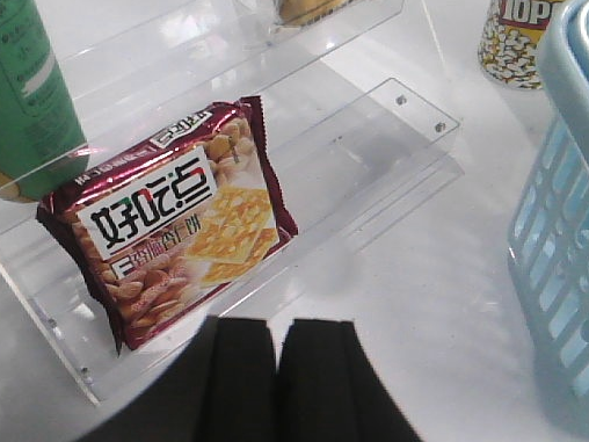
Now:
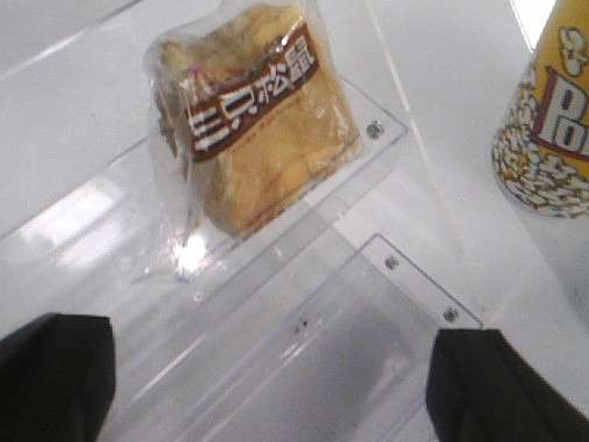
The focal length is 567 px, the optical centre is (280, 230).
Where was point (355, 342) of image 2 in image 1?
[375, 150]
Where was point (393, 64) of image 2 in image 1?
[410, 2]
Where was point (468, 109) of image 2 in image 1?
[463, 29]
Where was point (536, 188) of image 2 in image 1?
[505, 63]
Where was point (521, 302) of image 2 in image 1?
[492, 133]
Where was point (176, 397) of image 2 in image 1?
hidden
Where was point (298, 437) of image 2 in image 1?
[335, 195]
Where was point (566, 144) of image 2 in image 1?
[520, 17]
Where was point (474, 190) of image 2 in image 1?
[464, 73]
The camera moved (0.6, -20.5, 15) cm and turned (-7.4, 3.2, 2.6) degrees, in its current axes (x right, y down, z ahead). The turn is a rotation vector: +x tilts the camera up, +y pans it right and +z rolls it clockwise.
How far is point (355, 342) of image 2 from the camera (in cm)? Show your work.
Match in image 1: (375, 150)
Lens distortion: small
With the camera's turn undone = (375, 150) rotated by (7.4, -3.2, -2.6) degrees = (339, 71)
Parallax in y = 71 - 342 = -271 px
Pixels from centre = 71 - 230 = -159 px
Depth = (focal length × move down - pixels from centre × move ahead) / parallax = (567 × (-20.5) - (-159) × 15) / (-271) = (-11623.5 - (-2385)) / (-271) = -9238.5 / (-271) = 34.1 cm
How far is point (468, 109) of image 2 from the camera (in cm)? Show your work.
Match in image 1: (463, 29)
Lens distortion: small
With the camera's turn undone = (463, 29) rotated by (7.4, -3.2, -2.6) degrees = (427, -62)
Parallax in y = -62 - 109 = -171 px
Pixels from centre = -62 - 230 = -292 px
Depth = (focal length × move down - pixels from centre × move ahead) / parallax = (567 × (-20.5) - (-292) × 15) / (-171) = (-11623.5 - (-4380)) / (-171) = -7243.5 / (-171) = 42.4 cm
